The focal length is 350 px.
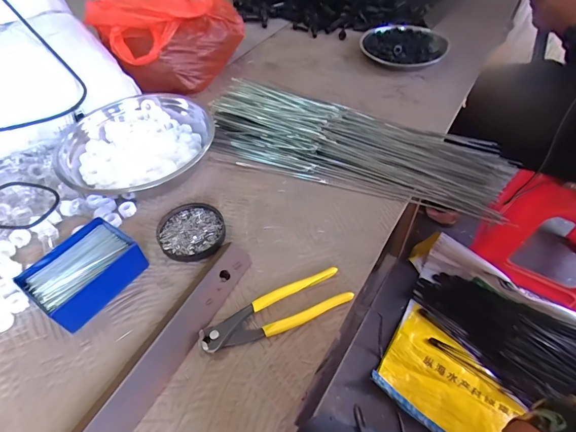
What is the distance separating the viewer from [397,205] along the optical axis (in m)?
0.49

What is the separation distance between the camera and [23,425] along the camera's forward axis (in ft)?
1.07

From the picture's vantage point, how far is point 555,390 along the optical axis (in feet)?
3.46

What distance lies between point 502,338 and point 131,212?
3.899 ft

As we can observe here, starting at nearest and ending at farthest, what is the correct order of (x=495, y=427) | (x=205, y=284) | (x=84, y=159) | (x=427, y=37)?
(x=205, y=284) → (x=84, y=159) → (x=427, y=37) → (x=495, y=427)

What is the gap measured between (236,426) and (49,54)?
572 millimetres

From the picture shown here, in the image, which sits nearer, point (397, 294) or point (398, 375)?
point (398, 375)

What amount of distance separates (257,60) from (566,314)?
1.25 meters

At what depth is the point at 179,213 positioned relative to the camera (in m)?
0.48

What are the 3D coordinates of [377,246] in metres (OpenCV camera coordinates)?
(0.114, 0.038, 0.444)

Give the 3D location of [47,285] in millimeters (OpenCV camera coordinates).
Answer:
(-265, 76, 385)

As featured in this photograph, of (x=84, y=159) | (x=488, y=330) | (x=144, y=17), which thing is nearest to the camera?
(x=84, y=159)

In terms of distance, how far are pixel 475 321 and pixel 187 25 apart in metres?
1.21

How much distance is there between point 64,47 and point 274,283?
0.50m

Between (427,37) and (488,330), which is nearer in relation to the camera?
(427,37)

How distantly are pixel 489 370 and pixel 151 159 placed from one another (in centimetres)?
116.2

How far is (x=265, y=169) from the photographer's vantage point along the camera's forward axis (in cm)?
54.8

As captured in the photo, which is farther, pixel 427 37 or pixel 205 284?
pixel 427 37

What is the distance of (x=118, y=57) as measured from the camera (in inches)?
24.79

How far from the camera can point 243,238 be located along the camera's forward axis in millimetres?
456

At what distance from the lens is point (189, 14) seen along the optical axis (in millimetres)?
629

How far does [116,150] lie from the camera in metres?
0.54

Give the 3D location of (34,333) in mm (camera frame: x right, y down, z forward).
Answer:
(-280, 129, 385)
